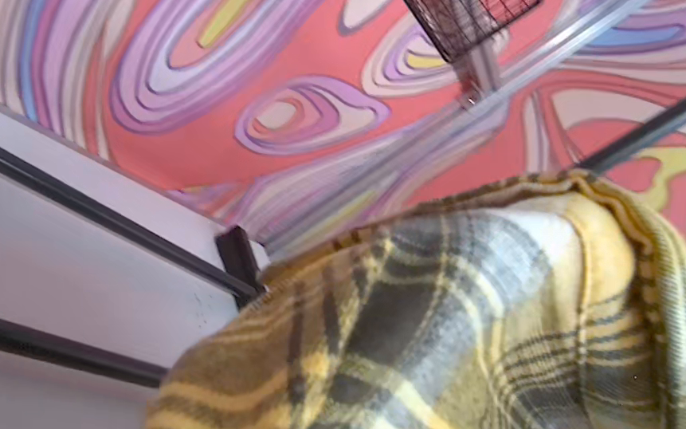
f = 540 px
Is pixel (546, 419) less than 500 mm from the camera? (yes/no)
Yes.
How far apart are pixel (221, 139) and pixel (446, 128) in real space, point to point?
404 mm.
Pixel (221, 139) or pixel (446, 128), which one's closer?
Pixel (221, 139).
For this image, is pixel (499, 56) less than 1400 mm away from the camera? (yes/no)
Yes.
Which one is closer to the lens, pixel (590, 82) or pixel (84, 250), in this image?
Pixel (84, 250).
